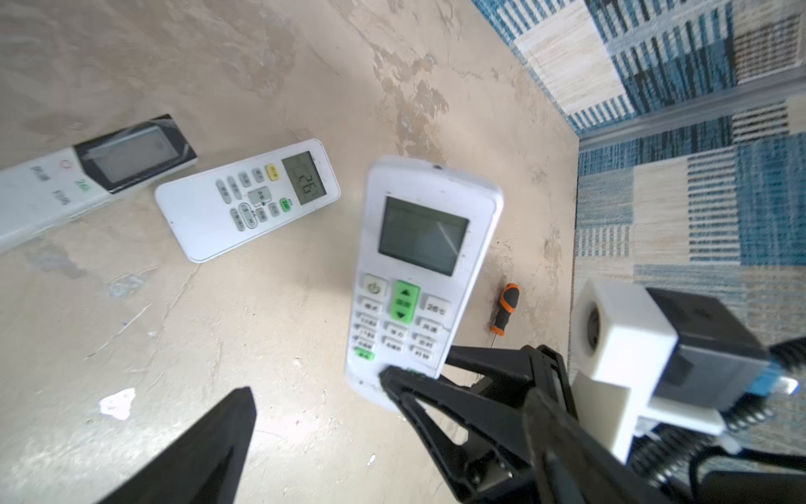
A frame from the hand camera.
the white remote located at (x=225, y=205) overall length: 13 cm
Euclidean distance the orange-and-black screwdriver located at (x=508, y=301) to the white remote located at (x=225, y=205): 40 cm
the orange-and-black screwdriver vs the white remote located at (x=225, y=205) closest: The white remote
